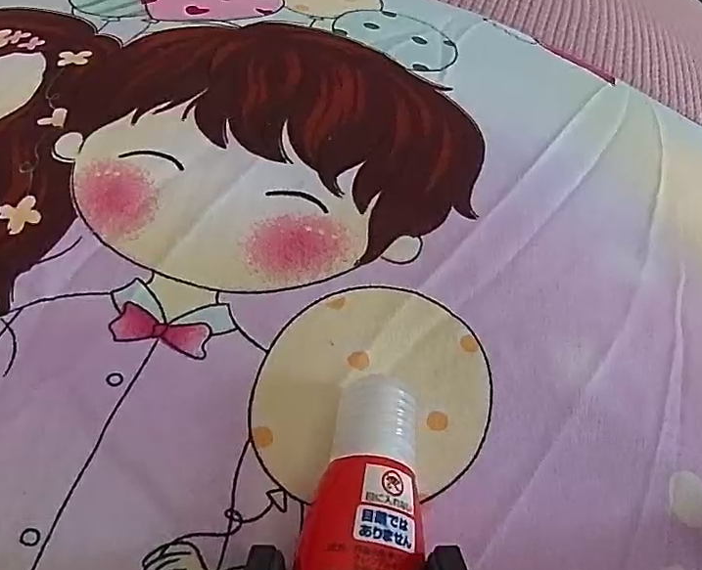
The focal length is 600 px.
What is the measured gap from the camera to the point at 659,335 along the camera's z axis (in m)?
0.185

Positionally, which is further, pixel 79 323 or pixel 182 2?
pixel 182 2

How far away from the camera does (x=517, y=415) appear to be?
5.99 inches

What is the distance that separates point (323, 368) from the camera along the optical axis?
5.88 inches

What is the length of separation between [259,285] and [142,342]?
3.5cm

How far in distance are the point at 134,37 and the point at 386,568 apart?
21.3 cm

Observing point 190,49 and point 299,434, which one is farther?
point 190,49

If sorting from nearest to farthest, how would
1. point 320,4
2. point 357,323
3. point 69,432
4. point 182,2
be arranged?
point 69,432, point 357,323, point 182,2, point 320,4

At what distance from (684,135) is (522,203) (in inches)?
6.39

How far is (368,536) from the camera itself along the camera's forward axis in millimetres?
108

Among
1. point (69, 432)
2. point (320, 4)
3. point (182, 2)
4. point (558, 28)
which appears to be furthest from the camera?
point (558, 28)

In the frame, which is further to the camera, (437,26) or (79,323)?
(437,26)

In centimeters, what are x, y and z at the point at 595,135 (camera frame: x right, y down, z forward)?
(10.9, -7.2, 25.4)

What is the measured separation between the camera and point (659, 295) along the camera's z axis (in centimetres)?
19.7

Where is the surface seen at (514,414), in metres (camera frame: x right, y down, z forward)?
(0.043, 0.033, 0.152)

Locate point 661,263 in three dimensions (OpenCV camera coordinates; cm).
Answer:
(11.7, -1.3, 20.8)

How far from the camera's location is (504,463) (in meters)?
0.143

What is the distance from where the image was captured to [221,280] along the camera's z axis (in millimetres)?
159

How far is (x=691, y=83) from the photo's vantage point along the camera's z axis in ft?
1.253

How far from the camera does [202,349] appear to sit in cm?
14.6

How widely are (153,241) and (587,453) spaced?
0.436 feet

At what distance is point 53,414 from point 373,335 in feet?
0.273

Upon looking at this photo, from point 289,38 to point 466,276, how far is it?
13.3cm
